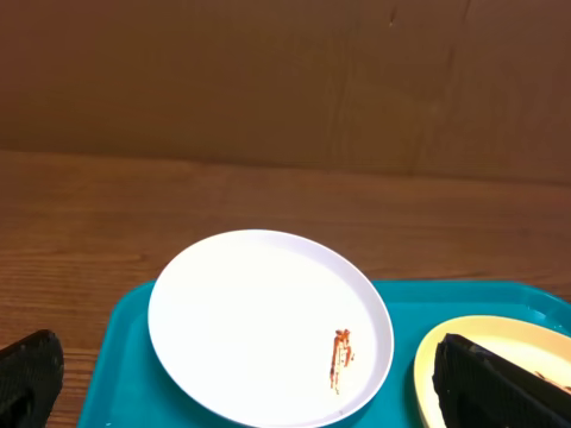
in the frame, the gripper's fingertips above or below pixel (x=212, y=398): above
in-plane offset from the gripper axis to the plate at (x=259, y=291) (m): right: 0.010, down: 0.144
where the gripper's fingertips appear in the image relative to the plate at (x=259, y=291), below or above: below
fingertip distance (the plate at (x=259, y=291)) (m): 0.257
